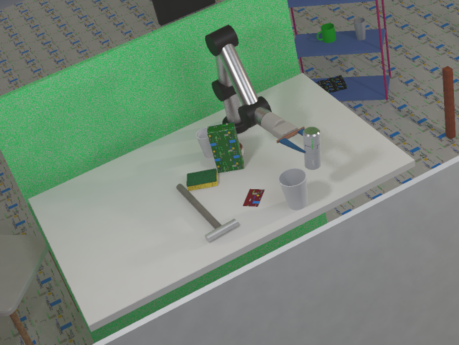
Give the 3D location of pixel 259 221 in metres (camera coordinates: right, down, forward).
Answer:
(0.098, 0.157, 2.565)

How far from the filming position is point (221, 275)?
3.619 m

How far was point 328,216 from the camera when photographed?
12.726ft

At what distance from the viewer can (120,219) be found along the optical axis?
8.925 ft

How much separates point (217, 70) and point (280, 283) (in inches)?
35.13

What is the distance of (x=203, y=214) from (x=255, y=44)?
0.806 meters

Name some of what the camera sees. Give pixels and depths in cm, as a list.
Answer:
- cup (294, 187): 249.6 cm
- card (253, 198): 266.1 cm

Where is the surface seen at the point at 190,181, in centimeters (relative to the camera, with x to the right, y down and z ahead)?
(-13.5, 3.1, 276.0)

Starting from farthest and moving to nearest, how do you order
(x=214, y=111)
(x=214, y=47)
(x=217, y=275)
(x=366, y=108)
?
(x=366, y=108) → (x=217, y=275) → (x=214, y=111) → (x=214, y=47)

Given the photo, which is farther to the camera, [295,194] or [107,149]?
[107,149]

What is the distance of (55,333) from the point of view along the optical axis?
144.00 inches

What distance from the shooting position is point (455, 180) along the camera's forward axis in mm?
2371

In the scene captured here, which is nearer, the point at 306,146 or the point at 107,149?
the point at 306,146

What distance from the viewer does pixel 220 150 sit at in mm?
2744

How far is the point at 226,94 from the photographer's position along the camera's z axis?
285.7 centimetres

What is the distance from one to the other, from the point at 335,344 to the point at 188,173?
770 millimetres

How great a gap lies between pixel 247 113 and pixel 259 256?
1.155 m

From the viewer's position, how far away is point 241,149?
2.832 meters
